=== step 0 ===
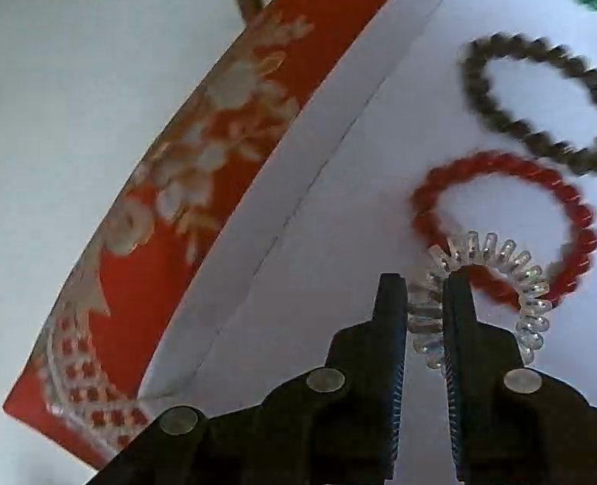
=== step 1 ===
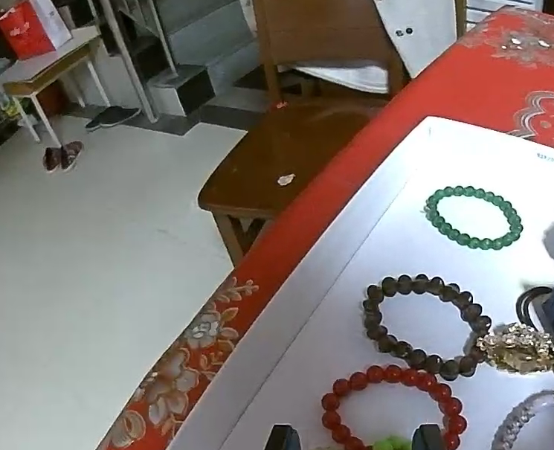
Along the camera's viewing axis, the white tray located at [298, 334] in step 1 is 0.255 meters out.
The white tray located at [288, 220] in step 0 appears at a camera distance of 0.181 meters.
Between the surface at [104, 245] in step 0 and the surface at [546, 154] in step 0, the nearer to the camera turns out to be the surface at [546, 154] in step 0.
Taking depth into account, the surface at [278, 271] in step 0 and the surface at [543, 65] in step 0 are 0.141 meters apart.
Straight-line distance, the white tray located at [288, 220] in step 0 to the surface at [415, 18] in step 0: 0.100 meters.
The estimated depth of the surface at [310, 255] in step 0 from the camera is 0.178 meters.
